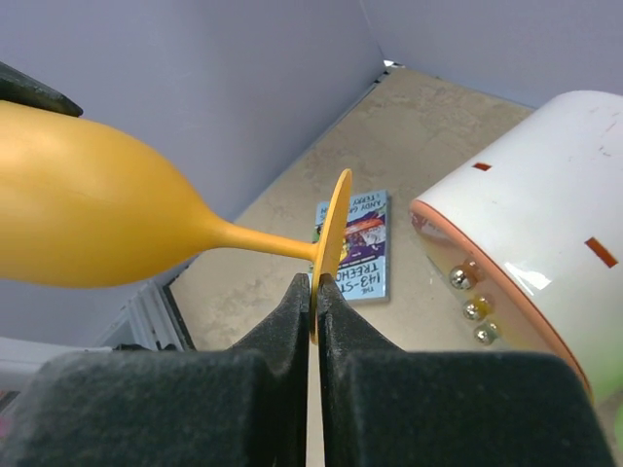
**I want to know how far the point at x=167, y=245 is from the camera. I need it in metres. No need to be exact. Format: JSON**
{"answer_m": 0.16}

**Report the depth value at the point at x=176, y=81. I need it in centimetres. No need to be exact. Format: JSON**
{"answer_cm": 67}

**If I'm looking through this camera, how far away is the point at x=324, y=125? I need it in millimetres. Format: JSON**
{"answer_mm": 896}

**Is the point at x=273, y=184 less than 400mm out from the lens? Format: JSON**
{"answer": false}

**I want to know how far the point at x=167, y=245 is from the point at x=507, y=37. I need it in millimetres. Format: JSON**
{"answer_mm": 621}

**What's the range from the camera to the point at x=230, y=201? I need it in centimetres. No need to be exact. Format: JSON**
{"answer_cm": 86}

